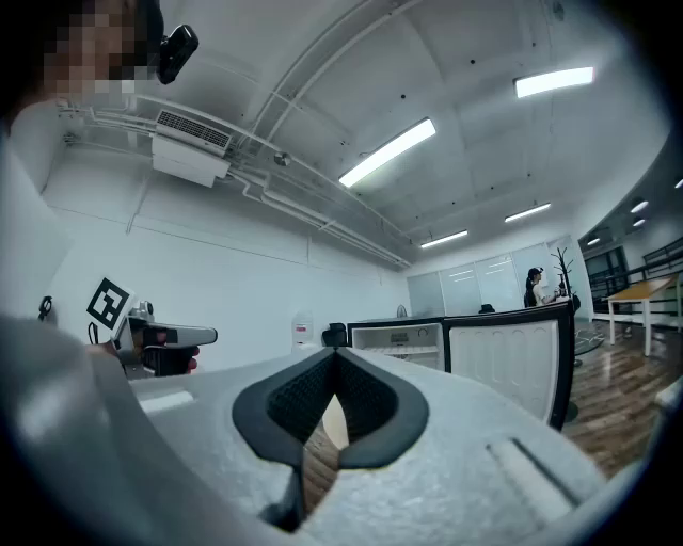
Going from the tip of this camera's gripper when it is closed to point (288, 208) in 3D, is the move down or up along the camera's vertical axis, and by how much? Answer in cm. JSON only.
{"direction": "up", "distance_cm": 97.2}

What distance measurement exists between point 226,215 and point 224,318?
4.681 feet

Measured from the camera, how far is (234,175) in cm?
161.4

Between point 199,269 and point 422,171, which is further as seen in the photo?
point 422,171

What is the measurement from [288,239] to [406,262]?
3381 mm

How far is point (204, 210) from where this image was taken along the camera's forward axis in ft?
5.813

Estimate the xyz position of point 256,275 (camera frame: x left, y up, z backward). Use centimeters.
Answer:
(117.8, -6.1, -213.7)

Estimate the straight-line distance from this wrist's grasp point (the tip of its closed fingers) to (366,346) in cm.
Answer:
82.2

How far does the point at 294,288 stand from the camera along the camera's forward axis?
2.481 metres

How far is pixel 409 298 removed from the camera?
4864 millimetres

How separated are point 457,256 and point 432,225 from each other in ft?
3.815

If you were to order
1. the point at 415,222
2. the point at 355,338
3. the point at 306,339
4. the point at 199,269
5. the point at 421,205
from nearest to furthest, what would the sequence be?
the point at 355,338 < the point at 199,269 < the point at 306,339 < the point at 421,205 < the point at 415,222

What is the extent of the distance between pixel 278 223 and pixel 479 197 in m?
4.548

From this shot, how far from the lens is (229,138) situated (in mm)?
1246

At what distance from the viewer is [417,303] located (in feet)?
15.144

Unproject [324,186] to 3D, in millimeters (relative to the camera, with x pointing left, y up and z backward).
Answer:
(276, 1580, -2776)

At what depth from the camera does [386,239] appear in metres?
4.297

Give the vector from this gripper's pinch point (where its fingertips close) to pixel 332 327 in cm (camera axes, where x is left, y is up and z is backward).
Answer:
(12.3, -92.9, -259.9)

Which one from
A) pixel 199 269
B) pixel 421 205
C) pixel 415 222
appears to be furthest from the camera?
pixel 415 222

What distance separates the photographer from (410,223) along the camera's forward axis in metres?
4.213

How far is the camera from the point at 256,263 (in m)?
2.173

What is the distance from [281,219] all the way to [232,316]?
1709 millimetres

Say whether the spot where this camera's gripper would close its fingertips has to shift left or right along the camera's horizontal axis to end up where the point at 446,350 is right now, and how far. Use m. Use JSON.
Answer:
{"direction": "right", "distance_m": 0.389}

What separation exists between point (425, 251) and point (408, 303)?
5.739 ft

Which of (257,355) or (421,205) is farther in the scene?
(421,205)

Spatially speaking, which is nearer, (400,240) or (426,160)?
(426,160)

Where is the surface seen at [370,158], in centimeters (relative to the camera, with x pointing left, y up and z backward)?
(-32.9, 120.3, -149.6)
